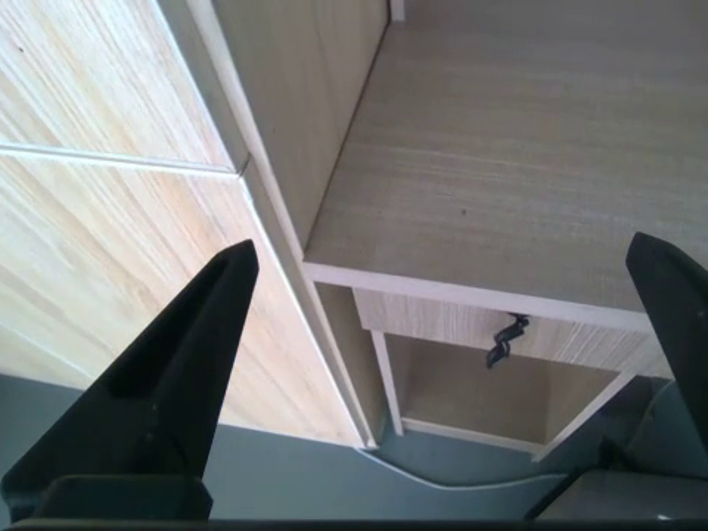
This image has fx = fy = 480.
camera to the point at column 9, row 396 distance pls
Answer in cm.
That's 117.4 centimeters.
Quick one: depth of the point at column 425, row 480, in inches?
Looks like 37.2 inches.
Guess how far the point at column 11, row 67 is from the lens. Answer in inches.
10.0 inches from the camera.
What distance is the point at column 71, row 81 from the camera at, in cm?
25.2 centimeters, roughly.
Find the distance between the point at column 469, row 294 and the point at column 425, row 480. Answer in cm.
About 71.3 centimeters apart.
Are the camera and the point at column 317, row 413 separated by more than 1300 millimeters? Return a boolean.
False
